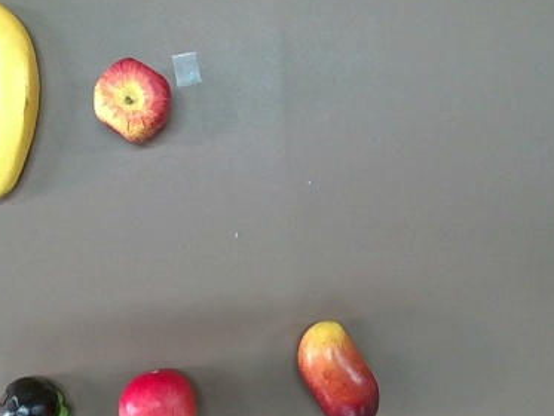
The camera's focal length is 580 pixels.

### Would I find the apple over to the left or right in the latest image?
left

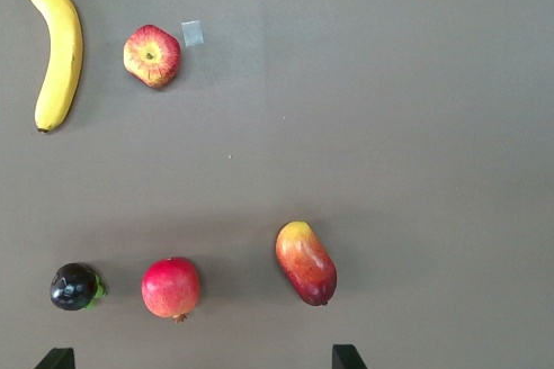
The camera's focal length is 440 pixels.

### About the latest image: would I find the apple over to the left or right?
left

